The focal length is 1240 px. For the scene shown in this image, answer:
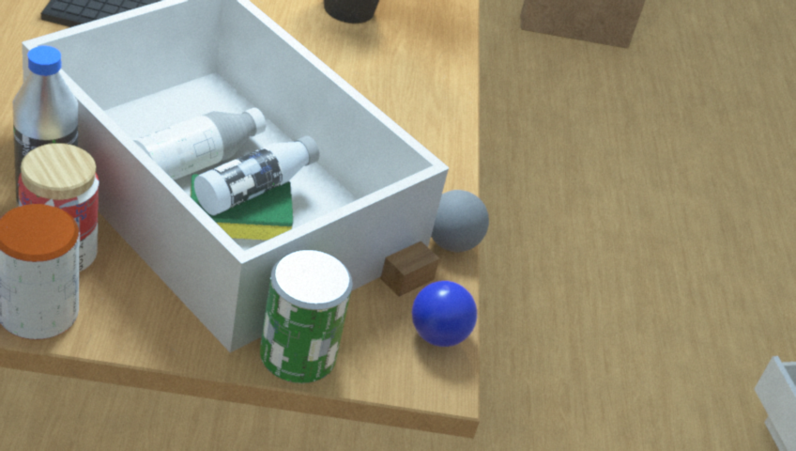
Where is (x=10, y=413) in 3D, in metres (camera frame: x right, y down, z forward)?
(-0.688, 0.334, 2.209)

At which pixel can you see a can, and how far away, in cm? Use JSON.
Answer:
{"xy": [38, 271], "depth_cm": 109.2}

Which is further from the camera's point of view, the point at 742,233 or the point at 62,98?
the point at 742,233

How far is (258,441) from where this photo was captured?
2.261m

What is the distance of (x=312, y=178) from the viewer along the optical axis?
4.554 feet

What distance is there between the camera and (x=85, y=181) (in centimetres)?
115.5

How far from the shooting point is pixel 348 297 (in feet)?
3.684

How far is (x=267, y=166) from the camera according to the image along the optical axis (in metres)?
1.283

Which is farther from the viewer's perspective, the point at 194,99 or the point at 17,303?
the point at 194,99

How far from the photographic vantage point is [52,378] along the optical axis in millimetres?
2283

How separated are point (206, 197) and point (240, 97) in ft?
0.794

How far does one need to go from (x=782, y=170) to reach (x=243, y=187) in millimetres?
2224

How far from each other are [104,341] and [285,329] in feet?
0.593

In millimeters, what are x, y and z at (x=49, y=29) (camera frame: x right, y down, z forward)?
(-424, -238, 1512)

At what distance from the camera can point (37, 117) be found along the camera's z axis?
1174mm

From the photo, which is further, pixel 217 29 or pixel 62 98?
pixel 217 29

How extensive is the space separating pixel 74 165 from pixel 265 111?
0.332 metres

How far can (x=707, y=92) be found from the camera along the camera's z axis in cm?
338.0
